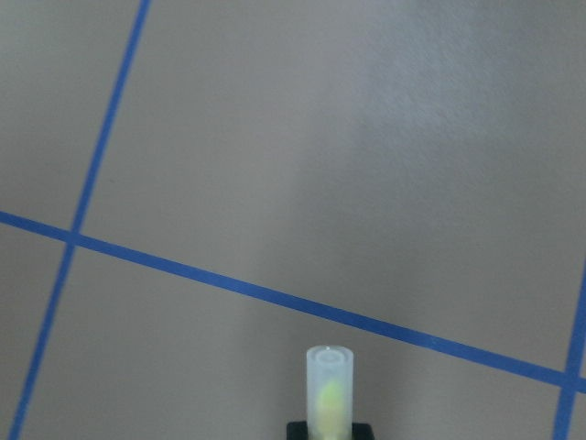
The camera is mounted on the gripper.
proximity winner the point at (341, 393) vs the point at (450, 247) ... point at (341, 393)
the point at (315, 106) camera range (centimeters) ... 32.6
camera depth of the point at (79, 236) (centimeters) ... 34.7
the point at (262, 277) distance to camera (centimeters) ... 31.9
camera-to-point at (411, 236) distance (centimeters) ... 30.4
